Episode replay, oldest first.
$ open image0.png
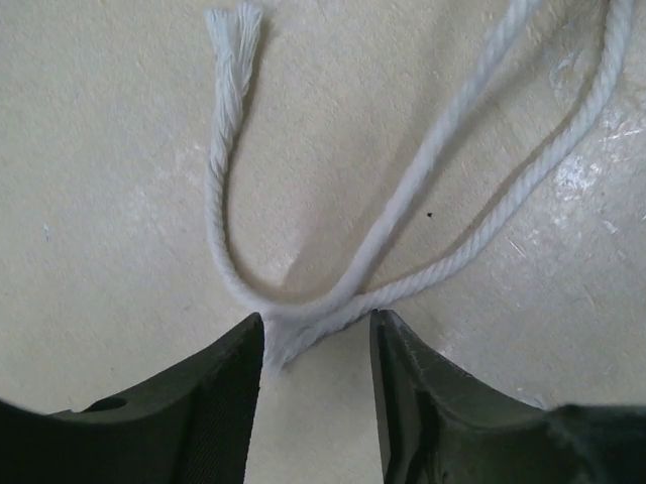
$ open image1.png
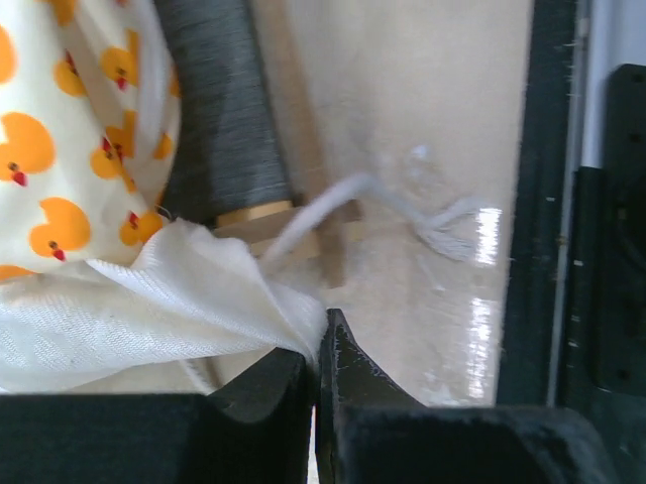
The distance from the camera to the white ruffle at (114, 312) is 13.8 cm.
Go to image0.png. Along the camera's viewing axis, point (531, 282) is 15.0 cm out.
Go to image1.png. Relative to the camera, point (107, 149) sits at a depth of 13.2 cm.
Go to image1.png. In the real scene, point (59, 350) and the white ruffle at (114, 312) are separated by 2.4 cm, point to point.
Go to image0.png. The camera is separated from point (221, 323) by 17.2 cm.
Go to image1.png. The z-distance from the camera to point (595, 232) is 24.9 cm.
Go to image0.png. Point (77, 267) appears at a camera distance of 17.7 cm.
